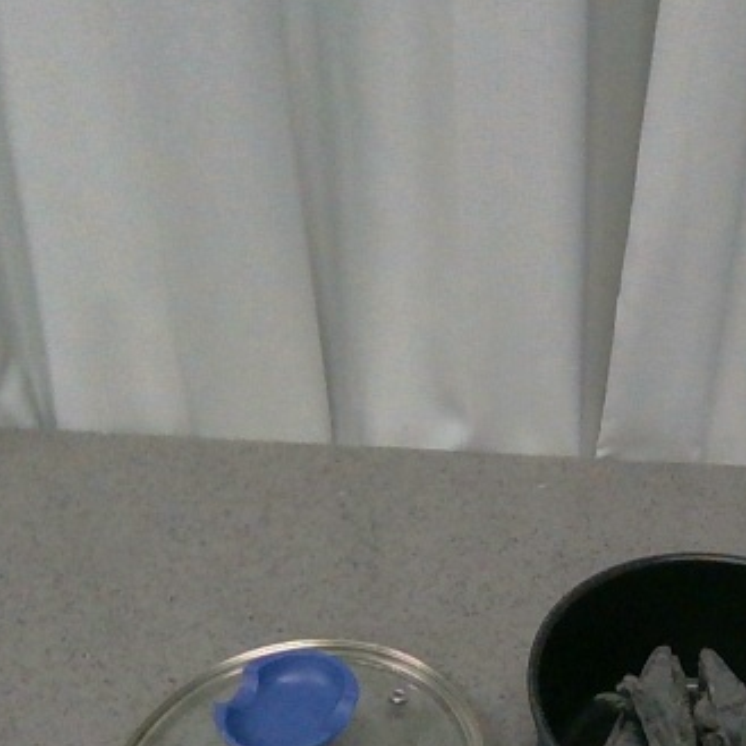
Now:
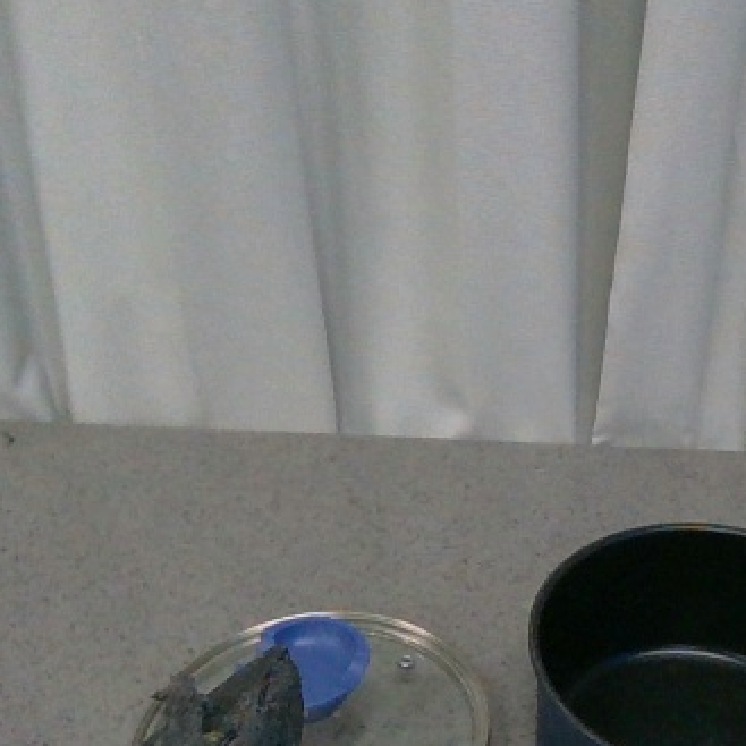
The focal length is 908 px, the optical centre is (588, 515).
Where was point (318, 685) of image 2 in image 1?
[303, 727]
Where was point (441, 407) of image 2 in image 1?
[439, 416]
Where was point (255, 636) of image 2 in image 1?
[239, 666]
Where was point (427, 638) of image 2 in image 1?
[421, 668]
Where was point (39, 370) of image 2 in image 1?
[22, 375]
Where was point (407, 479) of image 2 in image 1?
[403, 493]
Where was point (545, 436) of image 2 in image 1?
[547, 448]
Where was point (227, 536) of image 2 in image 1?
[214, 554]
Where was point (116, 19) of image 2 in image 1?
[99, 9]
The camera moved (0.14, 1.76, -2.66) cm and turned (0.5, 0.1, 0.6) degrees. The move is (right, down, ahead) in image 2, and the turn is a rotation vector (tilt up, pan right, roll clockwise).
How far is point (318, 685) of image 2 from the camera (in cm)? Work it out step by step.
In image 1: (303, 727)
Lens distortion: small
Corrected for the turn = (303, 727) rotated by (-0.5, -0.1, -0.6) degrees = (303, 738)
Disparity in y = 738 − 685 = 53 px
Pixels from centre = 738 − 515 = 223 px
Depth = (focal length × move down − pixels from centre × move ahead) / disparity = (908 × 1.76 − 223 × (-2.66)) / 53 = (1598.08 − (-593.18)) / 53 = 2191.26 / 53 = 41.3 cm
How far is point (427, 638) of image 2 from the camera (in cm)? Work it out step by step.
In image 1: (421, 668)
Lens distortion: small
Corrected for the turn = (421, 668) rotated by (-0.5, -0.1, -0.6) degrees = (421, 678)
Disparity in y = 678 − 638 = 40 px
Pixels from centre = 678 − 515 = 163 px
Depth = (focal length × move down − pixels from centre × move ahead) / disparity = (908 × 1.76 − 163 × (-2.66)) / 40 = (1598.08 − (-433.58)) / 40 = 2031.66 / 40 = 50.8 cm
